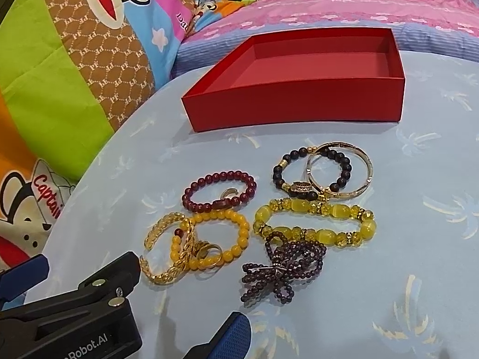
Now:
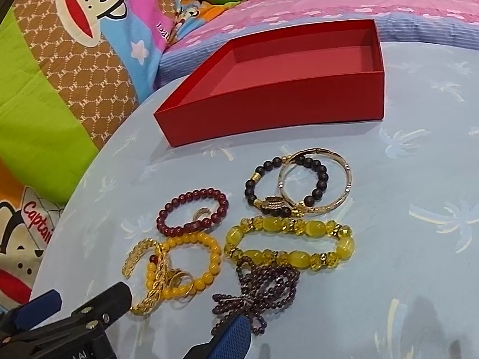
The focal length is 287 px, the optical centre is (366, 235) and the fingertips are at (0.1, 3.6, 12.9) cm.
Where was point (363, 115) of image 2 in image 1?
[381, 117]
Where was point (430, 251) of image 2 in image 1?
[441, 237]
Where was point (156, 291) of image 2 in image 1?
[183, 261]
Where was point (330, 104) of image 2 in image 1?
[352, 104]
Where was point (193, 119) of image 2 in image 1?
[218, 106]
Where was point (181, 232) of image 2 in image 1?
[210, 208]
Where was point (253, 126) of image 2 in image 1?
[276, 119]
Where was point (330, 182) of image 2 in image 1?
[353, 172]
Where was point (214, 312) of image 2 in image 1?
[243, 281]
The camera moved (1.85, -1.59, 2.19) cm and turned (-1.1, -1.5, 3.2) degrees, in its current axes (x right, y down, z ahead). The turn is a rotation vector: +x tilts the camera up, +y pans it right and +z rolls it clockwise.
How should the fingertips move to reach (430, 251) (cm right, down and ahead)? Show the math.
In image 1: (441, 237)
Lens distortion: small
Without the rotation = (441, 237) rotated by (1.1, 1.5, -3.2) degrees = (449, 227)
Disparity in y = 227 - 251 = -24 px
Pixels from centre = 227 - 235 = -8 px
Depth = (focal length * move down - pixels from centre * move ahead) / disparity = (287 * (-1.59) - (-8) * 2.19) / (-24) = (-456.33 - (-17.52)) / (-24) = -438.81 / (-24) = 18.3 cm
Right of the camera = (x - centre x) * depth / focal length = (430 - 366) * 18.3 / 287 = 4.1 cm
Down from the camera = (y - centre y) * depth / focal length = (251 - 235) * 18.3 / 287 = 1.0 cm
Offset = (right, down, depth) - fingertips = (4.1, 1.0, 18.3) - (0.1, 3.6, 12.9) = (4.0, -2.6, 5.4) cm
Would closing now pinch that exact spot? no
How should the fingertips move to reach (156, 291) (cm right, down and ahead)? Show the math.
In image 1: (183, 261)
Lens distortion: too large to triangulate
Depth by eye ≈ 15.4 cm
Right of the camera ≈ -14.4 cm
Down from the camera ≈ 3.8 cm
Offset = (right, down, depth) - fingertips = (-14.4, 3.8, 15.4) - (0.1, 3.6, 12.9) = (-14.5, 0.2, 2.5) cm
Would closing now pinch that exact spot? no
